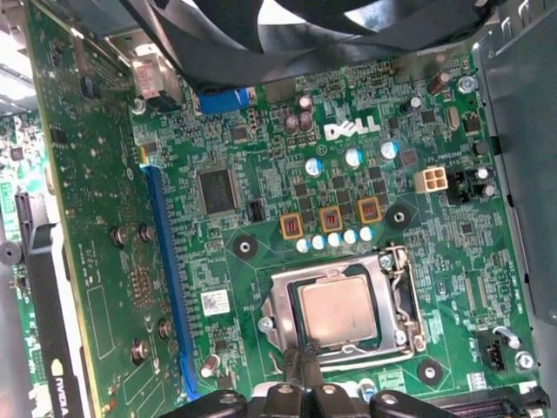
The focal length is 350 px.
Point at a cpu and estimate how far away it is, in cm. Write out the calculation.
Position in the image: (338, 312)
Endpoints: (302, 317), (372, 303)
Apparent size = √((372 - 302)² + (317 - 303)²) = 71 px
Physical size ≈ 3.3 cm
Distance = focal length × physical size / apparent size = 350 × 3.3 / 71 = 16.3 cm
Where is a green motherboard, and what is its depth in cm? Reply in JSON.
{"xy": [365, 166], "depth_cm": 16.5}
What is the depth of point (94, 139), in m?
0.121
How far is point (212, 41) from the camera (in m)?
0.098
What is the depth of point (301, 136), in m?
0.167
